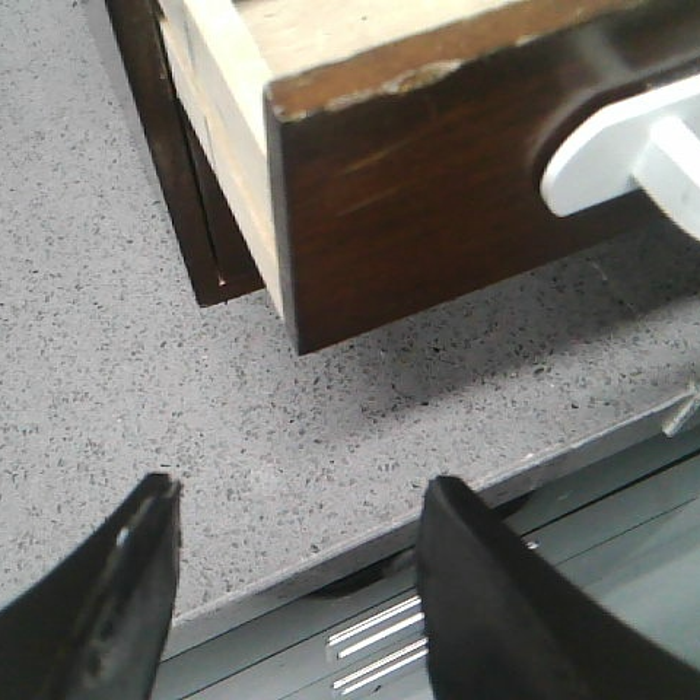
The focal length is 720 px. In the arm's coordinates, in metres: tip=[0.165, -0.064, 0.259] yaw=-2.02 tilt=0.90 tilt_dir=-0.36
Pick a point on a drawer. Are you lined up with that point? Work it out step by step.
Drawer: pixel (378, 137)
Spot straight below the gripper: (325, 648)
Offset right in the picture ≈ 0.014 m
Offset up in the picture ≈ 0.056 m
Picture right, in the arm's axes = (cos(yaw), sin(yaw)) = (cos(-2.02), sin(-2.02)) = (-0.434, -0.901)
Picture up, in the arm's axes = (-sin(yaw), cos(yaw)) = (0.901, -0.434)
Move = offset right × picture right + offset up × picture up = 0.014 × (-0.434, -0.901) + 0.056 × (0.901, -0.434) = (0.044, -0.037) m
Goal = tip + move = (0.165, -0.064) + (0.044, -0.037) = (0.209, -0.101) m
Distance to move = √(0.044² + (-0.037)²) = 0.057 m
Lined up (within 0.02 m)? 0.057 ≥ 0.02, so no
